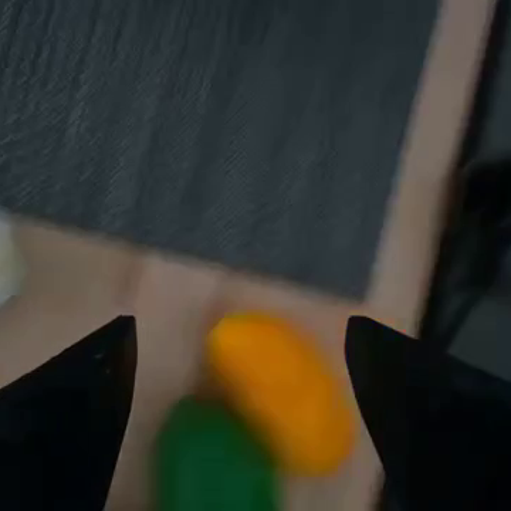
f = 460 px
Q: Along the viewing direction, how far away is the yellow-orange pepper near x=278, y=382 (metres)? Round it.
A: 0.25 metres
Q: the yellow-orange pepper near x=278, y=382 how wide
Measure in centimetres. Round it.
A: 6 centimetres
